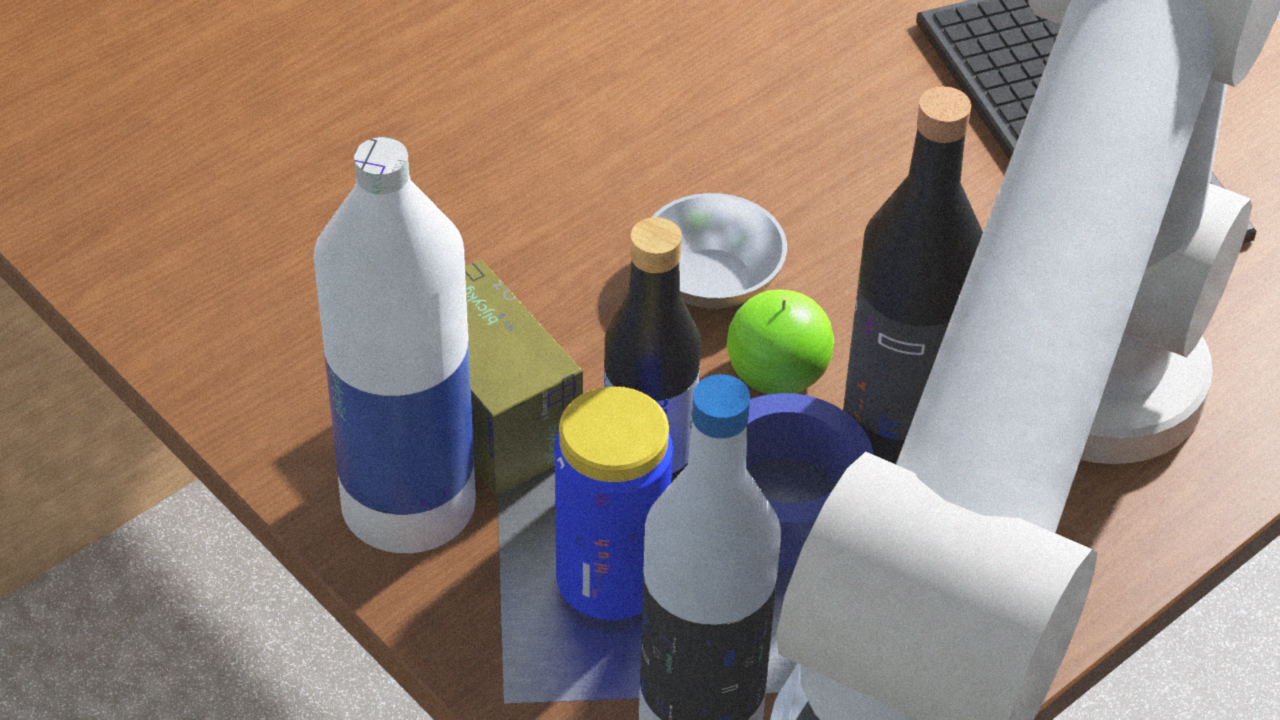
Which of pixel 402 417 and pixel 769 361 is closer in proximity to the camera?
pixel 402 417

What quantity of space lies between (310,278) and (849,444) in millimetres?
416

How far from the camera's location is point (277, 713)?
266.3 cm

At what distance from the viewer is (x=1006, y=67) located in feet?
6.335

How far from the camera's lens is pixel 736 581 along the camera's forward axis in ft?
4.559

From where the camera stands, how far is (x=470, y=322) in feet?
5.435

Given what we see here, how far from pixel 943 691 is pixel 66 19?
3.538 ft

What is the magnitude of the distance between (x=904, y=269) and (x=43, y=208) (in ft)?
2.178

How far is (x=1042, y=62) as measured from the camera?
1.935 meters

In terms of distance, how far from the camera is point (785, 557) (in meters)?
1.621

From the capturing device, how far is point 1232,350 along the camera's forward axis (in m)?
1.764

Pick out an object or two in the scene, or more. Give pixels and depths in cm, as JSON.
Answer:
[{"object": "bowl", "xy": [725, 248], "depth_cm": 181.3}]

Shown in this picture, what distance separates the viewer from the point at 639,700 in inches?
60.39

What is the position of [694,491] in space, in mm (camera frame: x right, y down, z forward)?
(29, 71, 1369)

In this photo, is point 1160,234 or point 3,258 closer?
point 1160,234

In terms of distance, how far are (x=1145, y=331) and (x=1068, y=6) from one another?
0.310 metres

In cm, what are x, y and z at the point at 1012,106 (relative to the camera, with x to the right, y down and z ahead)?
(28.0, -19.0, 190.2)
